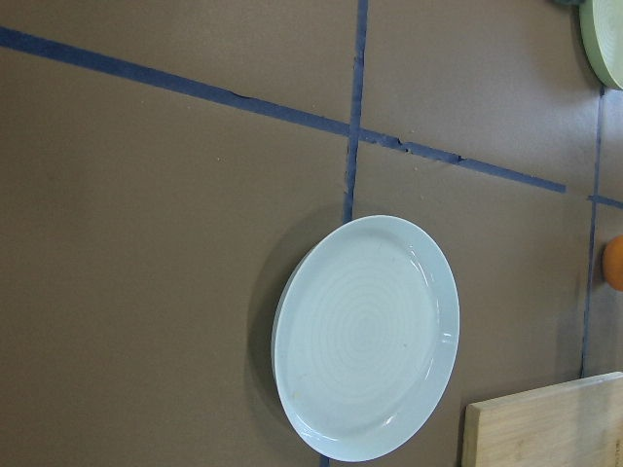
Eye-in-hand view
Question: need distance the point at 488,309 to the point at 450,78
Measure in metres.
Answer: 0.227 meters

Question: Tell me how far into the scene the point at 502,237 sits, measured from the camera. Measure in metres.
Answer: 0.463 meters

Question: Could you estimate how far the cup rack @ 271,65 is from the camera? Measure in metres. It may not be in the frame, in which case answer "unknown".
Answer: unknown

Question: Point to a plate, then give the depth in metres. It may not be in the frame, in which case answer "unknown".
Answer: 366,336, 0.360 meters

